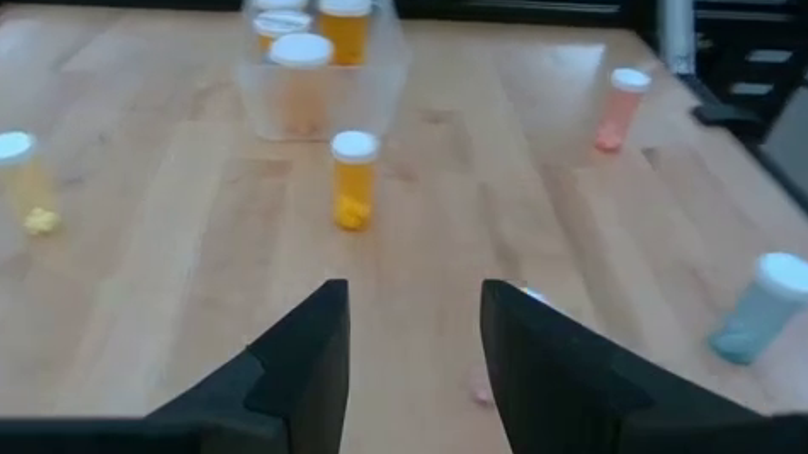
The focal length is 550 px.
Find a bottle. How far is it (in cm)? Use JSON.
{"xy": [790, 284], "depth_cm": 25.4}
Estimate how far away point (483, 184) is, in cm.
39.8
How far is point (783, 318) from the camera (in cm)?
26.6
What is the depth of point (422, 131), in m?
0.45
